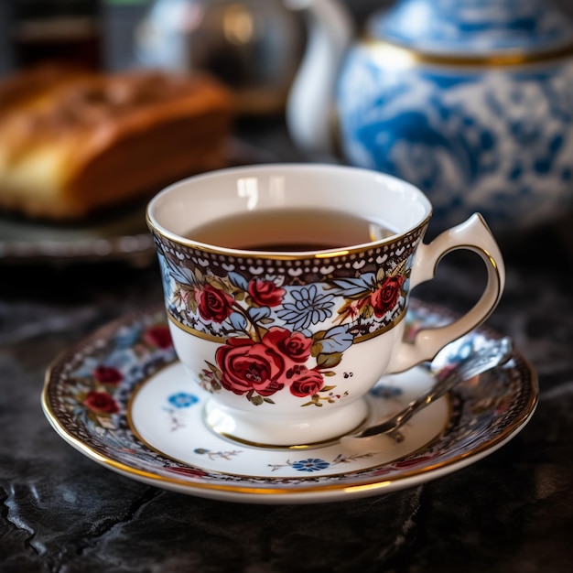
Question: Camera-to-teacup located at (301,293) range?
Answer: Approx. 14.8 inches.

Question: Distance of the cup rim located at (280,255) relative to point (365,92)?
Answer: Approx. 7.5 inches.

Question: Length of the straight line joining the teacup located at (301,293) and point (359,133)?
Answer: Approx. 7.5 inches.

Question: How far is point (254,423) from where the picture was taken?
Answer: Approx. 15.8 inches.

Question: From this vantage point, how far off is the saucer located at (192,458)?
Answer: Approx. 15.3 inches.

